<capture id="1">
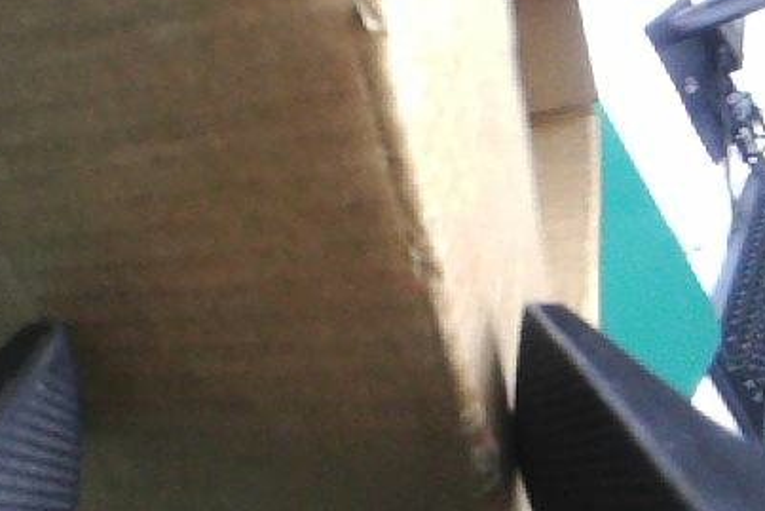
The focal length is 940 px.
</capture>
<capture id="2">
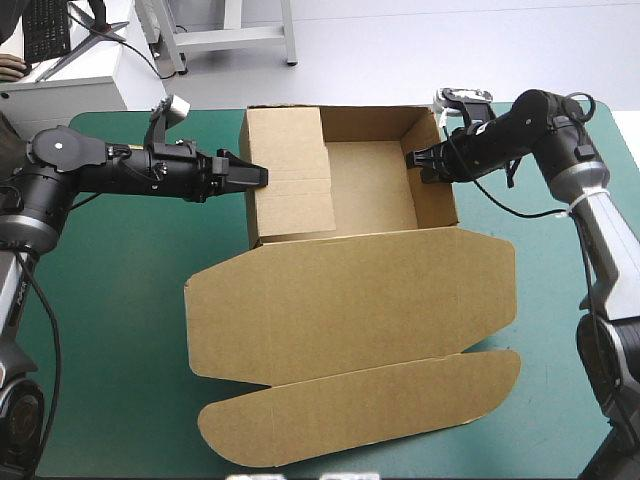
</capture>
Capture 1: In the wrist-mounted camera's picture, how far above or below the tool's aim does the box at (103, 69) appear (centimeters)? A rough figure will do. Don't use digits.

Four centimetres up

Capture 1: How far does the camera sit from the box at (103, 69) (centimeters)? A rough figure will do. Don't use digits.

Ten centimetres

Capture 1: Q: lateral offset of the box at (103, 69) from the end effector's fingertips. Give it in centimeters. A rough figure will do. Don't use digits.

Two centimetres left

